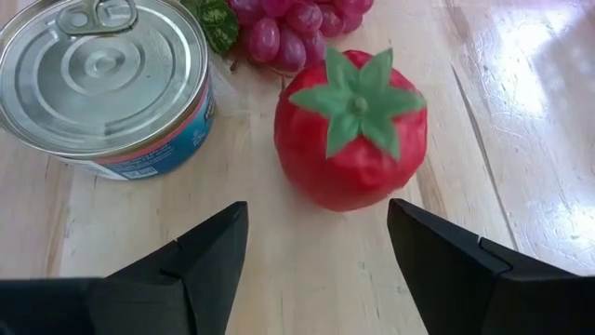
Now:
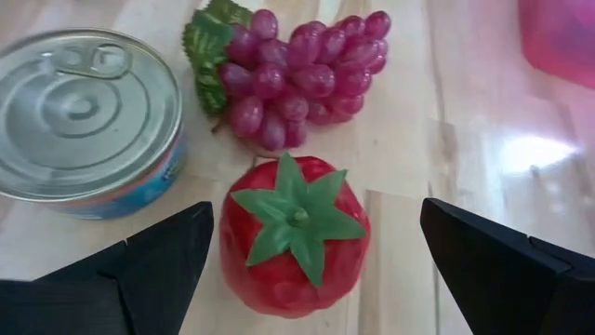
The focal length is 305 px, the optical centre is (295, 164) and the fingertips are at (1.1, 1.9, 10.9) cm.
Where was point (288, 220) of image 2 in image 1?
[350, 109]
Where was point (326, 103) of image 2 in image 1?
[336, 9]
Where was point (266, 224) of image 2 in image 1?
[331, 118]
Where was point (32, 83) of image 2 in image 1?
[50, 52]
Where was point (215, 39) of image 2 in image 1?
out of view
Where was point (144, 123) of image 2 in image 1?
[173, 65]
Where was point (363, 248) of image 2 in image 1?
[425, 119]
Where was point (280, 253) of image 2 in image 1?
[354, 139]
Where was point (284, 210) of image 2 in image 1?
[343, 102]
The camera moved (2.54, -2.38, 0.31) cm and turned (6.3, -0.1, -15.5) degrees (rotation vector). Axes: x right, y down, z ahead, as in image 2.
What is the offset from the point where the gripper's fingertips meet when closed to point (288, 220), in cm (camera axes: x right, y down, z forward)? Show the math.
Match in image 1: (350, 109)
Lens distortion: small
Without the rotation = (350, 109) rotated by (-6.3, 0.1, 15.5) degrees = (358, 159)
Shift in x = 358 − 288 = 70 px
Pixels from centre = 358 − 295 = 63 px
Depth = (focal length × move right − pixels from centre × move ahead) / shift = (305 × 2.54 − 63 × 0.31) / 70 = (774.7 − 19.53) / 70 = 755.17 / 70 = 10.8 cm
Right of the camera = (x − centre x) × depth / focal length = (288 − 295) × 10.8 / 305 = -0.2 cm
Down from the camera = (y − centre y) × depth / focal length = (220 − 164) × 10.8 / 305 = 2.0 cm
Offset = (right, down, depth) − fingertips = (-0.2, 2.0, 10.8) − (1.1, 1.9, 10.9) = (-1.3, 0.1, -0.1) cm
Would closing now pinch that exact spot? yes
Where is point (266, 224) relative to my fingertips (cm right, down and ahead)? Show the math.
Match in image 1: (331, 118)
Lens distortion: small
Without the rotation = (331, 118) rotated by (-6.3, 0.1, 15.5) degrees = (338, 163)
Shift in x = 338 − 266 = 72 px
Pixels from centre = 338 − 295 = 43 px
Depth = (focal length × move right − pixels from centre × move ahead) / shift = (305 × 2.54 − 43 × 0.31) / 72 = (774.7 − 13.33) / 72 = 761.37 / 72 = 10.6 cm
Right of the camera = (x − centre x) × depth / focal length = (266 − 295) × 10.6 / 305 = -1.0 cm
Down from the camera = (y − centre y) × depth / focal length = (224 − 164) × 10.6 / 305 = 2.1 cm
Offset = (right, down, depth) − fingertips = (-1.0, 2.1, 10.6) − (1.1, 1.9, 10.9) = (-2.1, 0.2, -0.3) cm
Would closing now pinch that exact spot? maybe
